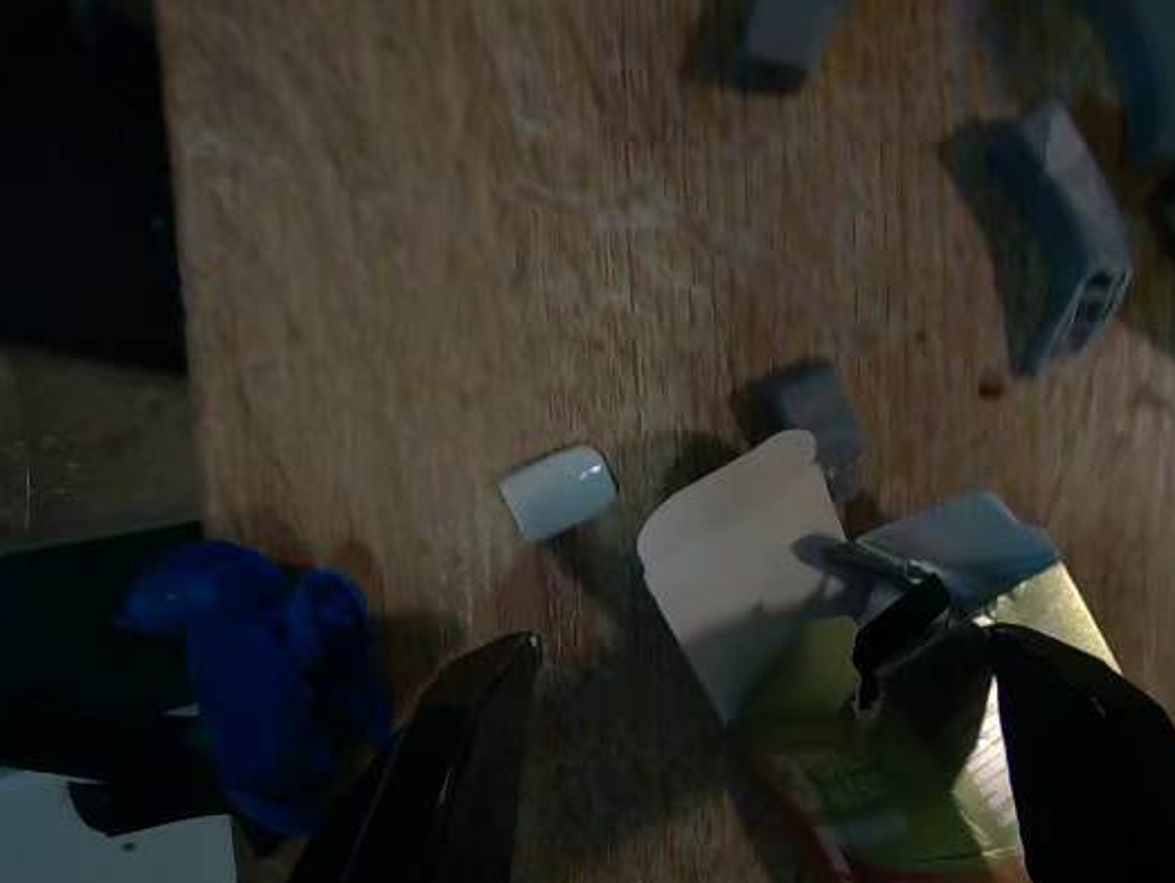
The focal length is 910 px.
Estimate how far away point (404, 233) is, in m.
0.129
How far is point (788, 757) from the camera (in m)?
0.116
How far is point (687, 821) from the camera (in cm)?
14.4
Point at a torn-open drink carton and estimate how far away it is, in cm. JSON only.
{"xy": [897, 742], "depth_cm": 11.1}
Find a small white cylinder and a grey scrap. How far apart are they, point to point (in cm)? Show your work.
Small white cylinder: at (559, 489), depth ≈ 13.0 cm
Grey scrap: at (811, 408), depth ≈ 12.6 cm
Gap in the image plane ≈ 3.7 cm
Depth gap = 13.0 - 12.6 = 0.4 cm
Straight-line distance = sqrt(gap in the image plane^2 + depth gap^2) = sqrt(3.7^2 + 0.4^2) = 3.7 cm
